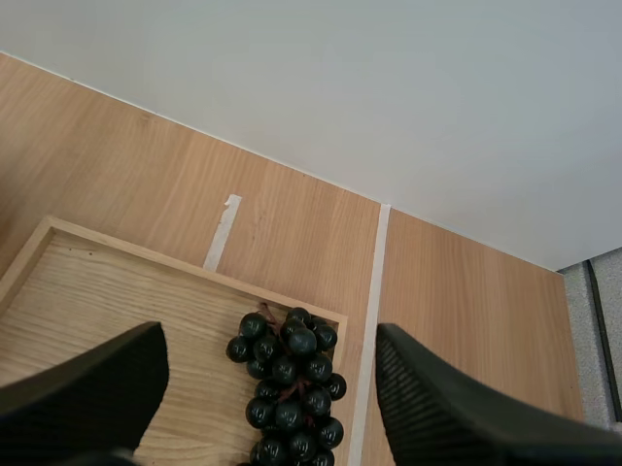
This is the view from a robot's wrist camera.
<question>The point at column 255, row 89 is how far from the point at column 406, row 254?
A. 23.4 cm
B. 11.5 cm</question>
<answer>A. 23.4 cm</answer>
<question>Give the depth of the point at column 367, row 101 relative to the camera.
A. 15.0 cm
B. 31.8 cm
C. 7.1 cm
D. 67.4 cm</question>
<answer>B. 31.8 cm</answer>
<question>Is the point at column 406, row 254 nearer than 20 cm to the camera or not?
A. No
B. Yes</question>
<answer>A. No</answer>
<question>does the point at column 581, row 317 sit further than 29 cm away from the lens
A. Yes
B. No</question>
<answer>A. Yes</answer>
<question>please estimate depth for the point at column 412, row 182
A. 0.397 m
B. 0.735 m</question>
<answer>A. 0.397 m</answer>
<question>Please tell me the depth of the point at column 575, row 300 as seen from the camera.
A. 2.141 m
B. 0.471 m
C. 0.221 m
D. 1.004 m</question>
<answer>B. 0.471 m</answer>
